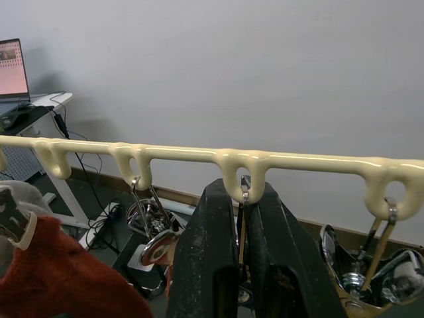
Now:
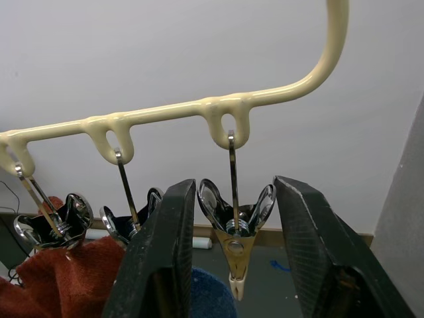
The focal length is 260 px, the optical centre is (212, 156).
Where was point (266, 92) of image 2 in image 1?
moved
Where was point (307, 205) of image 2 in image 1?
on the gripper
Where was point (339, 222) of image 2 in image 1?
on the gripper
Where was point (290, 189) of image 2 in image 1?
on the gripper
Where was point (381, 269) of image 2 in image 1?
on the gripper
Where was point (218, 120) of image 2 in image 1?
moved
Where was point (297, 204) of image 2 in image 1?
on the gripper
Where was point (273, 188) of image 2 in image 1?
on the gripper
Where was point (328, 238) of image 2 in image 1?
on the gripper
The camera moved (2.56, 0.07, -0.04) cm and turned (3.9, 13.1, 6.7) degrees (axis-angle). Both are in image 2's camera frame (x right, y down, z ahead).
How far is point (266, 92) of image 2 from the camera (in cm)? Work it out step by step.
Same point in image 1: it moved, so can't triangulate
Depth by eye ≈ 11.6 cm
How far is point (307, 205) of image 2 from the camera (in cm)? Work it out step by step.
Same point in image 1: it moves with the camera, so can't triangulate
Depth by eye ≈ 7.4 cm
